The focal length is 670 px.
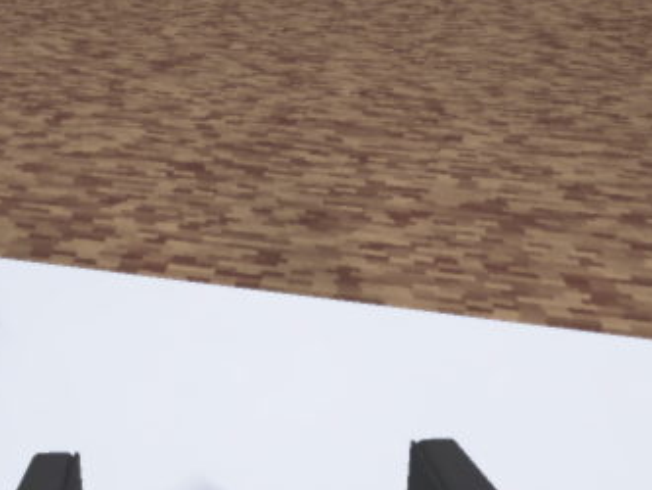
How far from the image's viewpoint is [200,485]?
22.0cm

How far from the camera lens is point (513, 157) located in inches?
73.28

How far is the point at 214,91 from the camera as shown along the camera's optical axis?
1977mm

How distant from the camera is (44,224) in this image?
1.42 m

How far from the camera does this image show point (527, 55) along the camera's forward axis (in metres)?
2.37

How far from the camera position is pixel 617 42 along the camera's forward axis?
2.53m

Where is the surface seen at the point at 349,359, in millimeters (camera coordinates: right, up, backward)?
(8, -44, -271)

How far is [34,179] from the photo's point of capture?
1.54m

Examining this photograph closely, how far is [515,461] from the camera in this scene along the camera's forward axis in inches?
9.76

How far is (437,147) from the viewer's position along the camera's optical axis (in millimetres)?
1859
